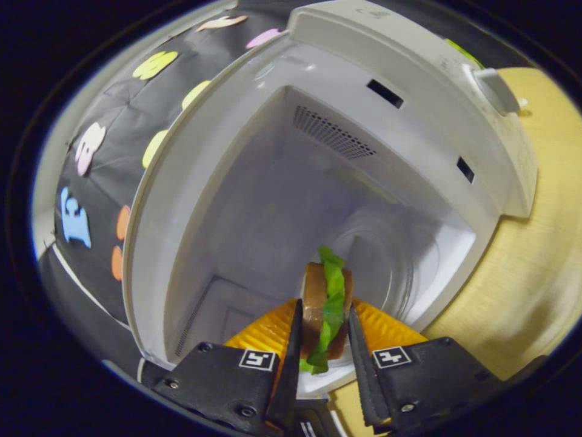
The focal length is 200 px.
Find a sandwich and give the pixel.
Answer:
[325, 304]

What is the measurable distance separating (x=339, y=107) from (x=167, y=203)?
95mm

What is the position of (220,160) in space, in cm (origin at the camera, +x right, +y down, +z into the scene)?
(-3.1, -2.8, 7.8)

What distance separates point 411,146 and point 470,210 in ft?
0.24

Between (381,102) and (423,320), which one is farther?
(423,320)

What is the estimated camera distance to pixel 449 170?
85 mm

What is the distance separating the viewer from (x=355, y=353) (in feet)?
0.22

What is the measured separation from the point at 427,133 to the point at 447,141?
1.8 centimetres

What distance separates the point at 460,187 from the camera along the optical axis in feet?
0.29

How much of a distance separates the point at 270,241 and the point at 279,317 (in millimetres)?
289

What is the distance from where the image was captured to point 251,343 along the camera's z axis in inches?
2.94

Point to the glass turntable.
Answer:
[391, 267]

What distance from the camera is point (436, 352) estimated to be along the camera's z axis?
44 mm

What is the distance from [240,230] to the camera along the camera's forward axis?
0.38 meters

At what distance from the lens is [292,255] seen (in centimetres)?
39.5

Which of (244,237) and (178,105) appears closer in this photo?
(244,237)

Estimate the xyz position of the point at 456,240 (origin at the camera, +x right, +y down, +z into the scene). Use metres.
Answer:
(0.137, 0.020, 0.119)

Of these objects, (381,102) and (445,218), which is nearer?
(381,102)

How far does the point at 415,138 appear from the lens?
3.13 inches

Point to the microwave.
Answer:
[410,78]
